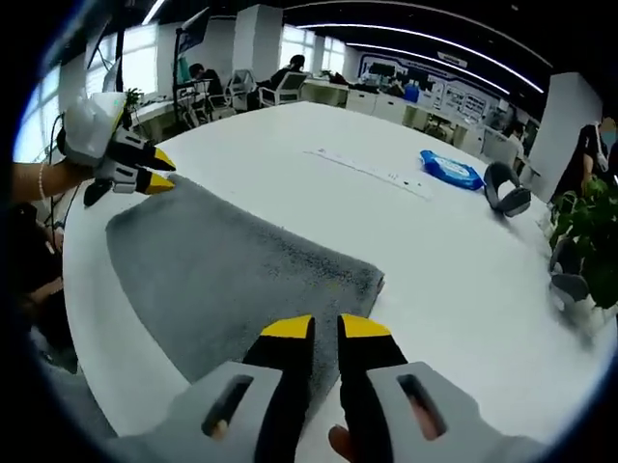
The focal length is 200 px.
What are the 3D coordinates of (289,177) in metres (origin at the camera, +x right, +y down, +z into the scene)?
(-0.053, -0.084, 0.344)

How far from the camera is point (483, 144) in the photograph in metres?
1.397

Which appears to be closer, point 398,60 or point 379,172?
point 379,172

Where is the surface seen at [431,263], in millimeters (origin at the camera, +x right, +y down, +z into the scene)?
(140, 49, 228)

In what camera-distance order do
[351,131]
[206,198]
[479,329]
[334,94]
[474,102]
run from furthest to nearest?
[474,102], [334,94], [351,131], [206,198], [479,329]

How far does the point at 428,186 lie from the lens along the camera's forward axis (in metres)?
0.381

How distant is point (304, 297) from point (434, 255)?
18.1cm

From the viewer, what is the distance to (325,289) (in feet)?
0.568

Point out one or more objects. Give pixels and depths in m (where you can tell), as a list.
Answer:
- grey neck pillow [506,190]
- towel [222,270]: 0.178 m
- potted plant [584,242]
- blue packet [452,170]: 0.418 m
- long white strip [368,167]: 0.406 m
- tabletop [434,259]: 0.233 m

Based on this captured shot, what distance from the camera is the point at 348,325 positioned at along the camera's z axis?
0.306 ft

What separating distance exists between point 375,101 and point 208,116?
80.34 inches

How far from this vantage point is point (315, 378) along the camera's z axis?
11.9 centimetres

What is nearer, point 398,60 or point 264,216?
point 264,216

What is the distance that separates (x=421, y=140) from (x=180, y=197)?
0.781 meters

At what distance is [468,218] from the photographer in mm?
314

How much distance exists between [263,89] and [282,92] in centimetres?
28.5

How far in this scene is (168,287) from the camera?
147 mm

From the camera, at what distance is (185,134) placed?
1.700ft
